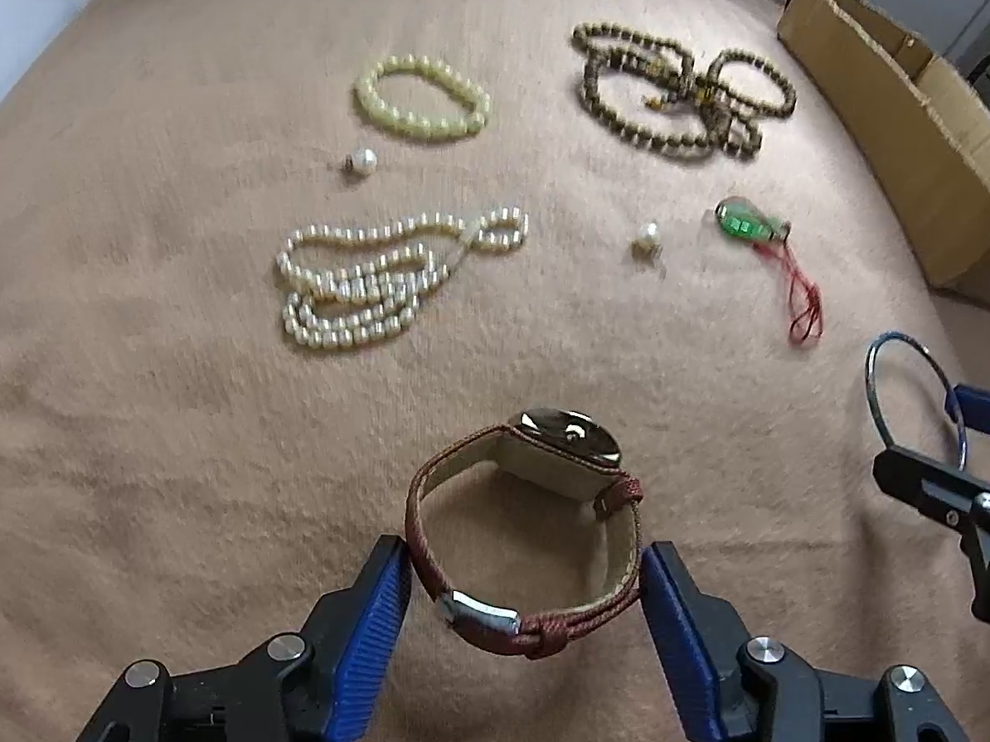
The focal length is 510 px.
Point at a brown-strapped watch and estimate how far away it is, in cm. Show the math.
Location: (559, 452)
Edge pixels: (471, 434), (590, 631)
Size in pixels = sqrt((590 - 471)^2 + (631 - 434)^2) = 230 px
Actual size ≈ 5.5 cm
Depth = focal length * actual size / size in pixels = 510 * 5.5 / 230 = 12.2 cm
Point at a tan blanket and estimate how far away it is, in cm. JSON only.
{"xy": [103, 467], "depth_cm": 12.0}
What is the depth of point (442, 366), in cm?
14.8
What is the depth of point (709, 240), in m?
0.179
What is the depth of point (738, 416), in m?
0.157
